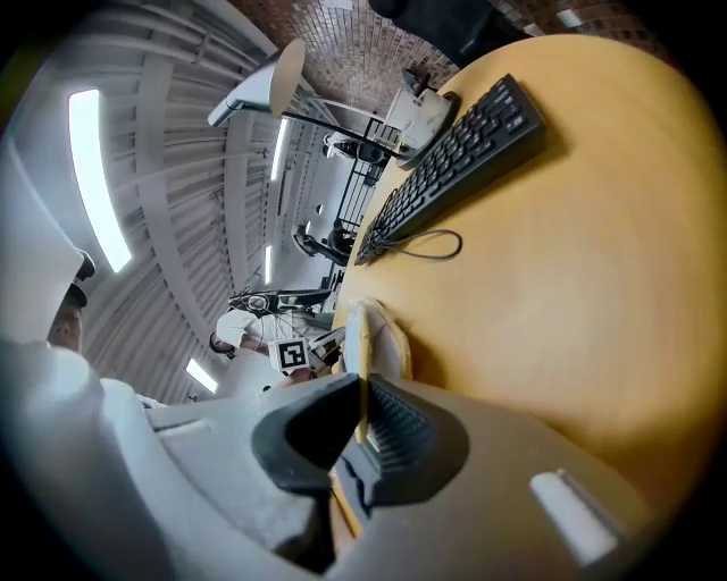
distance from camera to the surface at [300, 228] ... 185.7 centimeters.
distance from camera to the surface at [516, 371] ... 7.0 centimeters.
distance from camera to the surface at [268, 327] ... 117.0 centimeters.
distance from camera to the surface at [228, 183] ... 217.8 centimeters.
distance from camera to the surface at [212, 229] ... 237.4 centimeters.
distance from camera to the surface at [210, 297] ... 283.4 centimeters.
